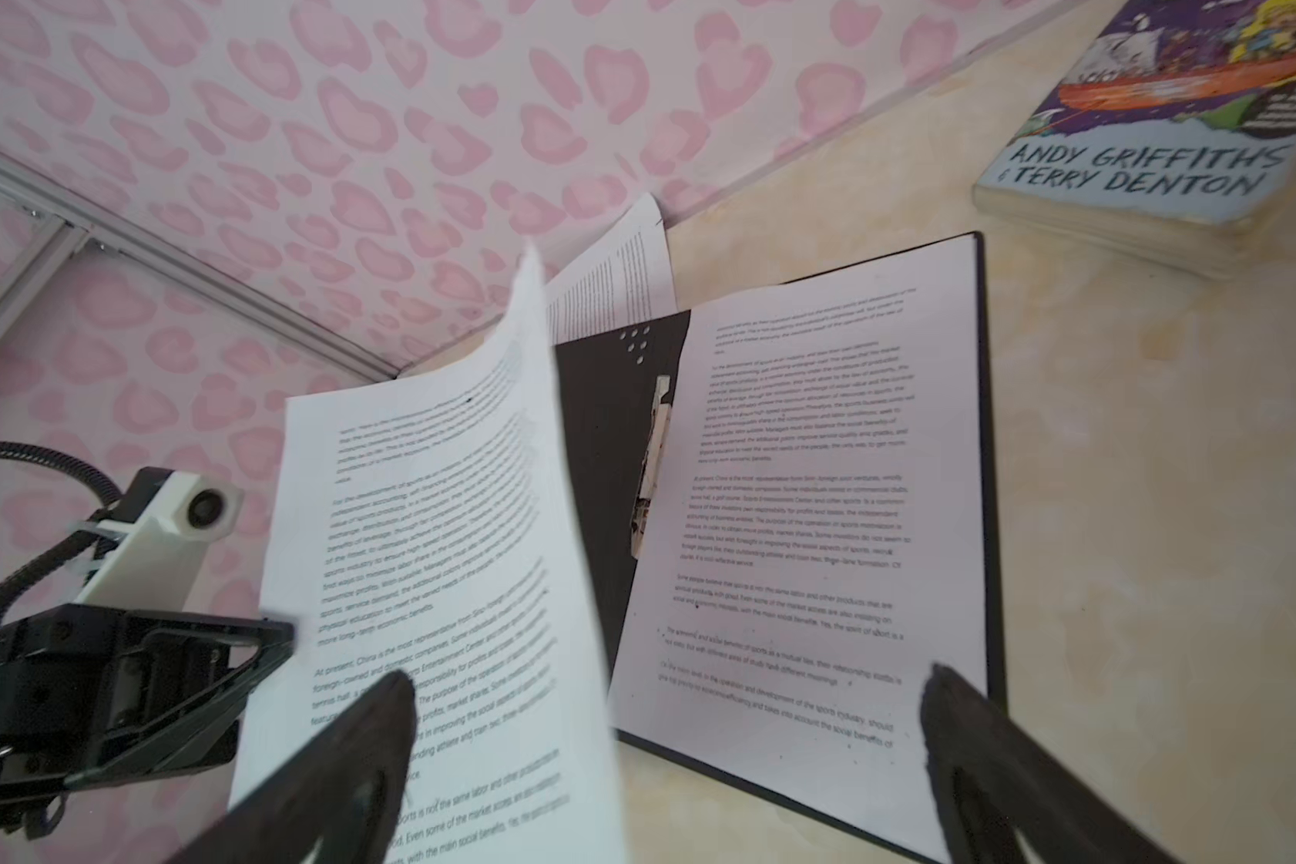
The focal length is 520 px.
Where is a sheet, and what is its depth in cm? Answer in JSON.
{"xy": [810, 560], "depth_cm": 29.3}
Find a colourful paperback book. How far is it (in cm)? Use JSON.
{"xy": [1231, 79], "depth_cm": 23.9}
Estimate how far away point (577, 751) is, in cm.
20.5
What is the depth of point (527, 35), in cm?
42.8
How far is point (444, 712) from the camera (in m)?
0.223
